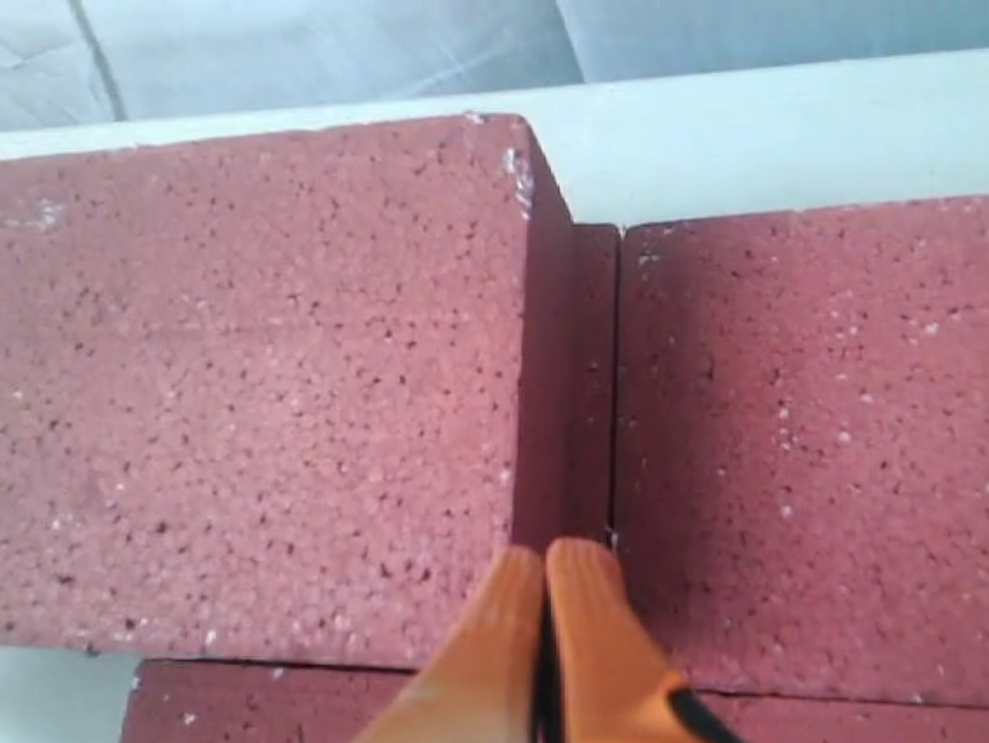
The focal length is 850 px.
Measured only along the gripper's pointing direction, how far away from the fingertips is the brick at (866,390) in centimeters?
8.8 cm.

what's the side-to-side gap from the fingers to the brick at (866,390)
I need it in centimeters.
Right 7.6 cm.

